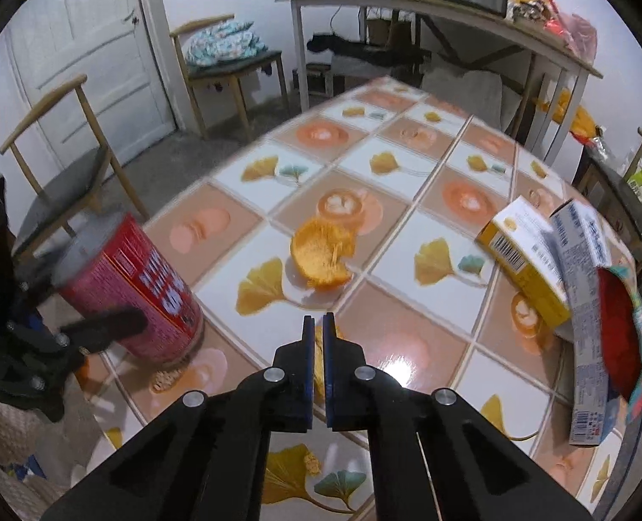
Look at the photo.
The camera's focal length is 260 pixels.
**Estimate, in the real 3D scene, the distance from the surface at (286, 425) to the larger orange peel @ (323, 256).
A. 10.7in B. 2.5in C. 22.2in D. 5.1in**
D

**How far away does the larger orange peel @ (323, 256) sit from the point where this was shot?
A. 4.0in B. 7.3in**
B

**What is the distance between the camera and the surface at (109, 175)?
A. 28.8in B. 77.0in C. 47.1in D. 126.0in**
C

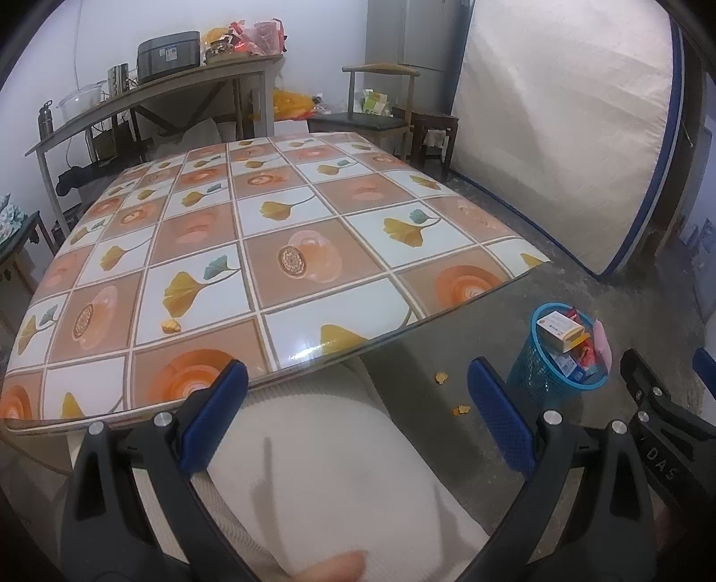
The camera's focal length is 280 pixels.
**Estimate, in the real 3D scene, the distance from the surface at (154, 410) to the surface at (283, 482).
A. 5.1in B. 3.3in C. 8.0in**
B

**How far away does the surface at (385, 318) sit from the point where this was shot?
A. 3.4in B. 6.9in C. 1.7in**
B

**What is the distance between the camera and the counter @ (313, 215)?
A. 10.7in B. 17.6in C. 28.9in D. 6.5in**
A

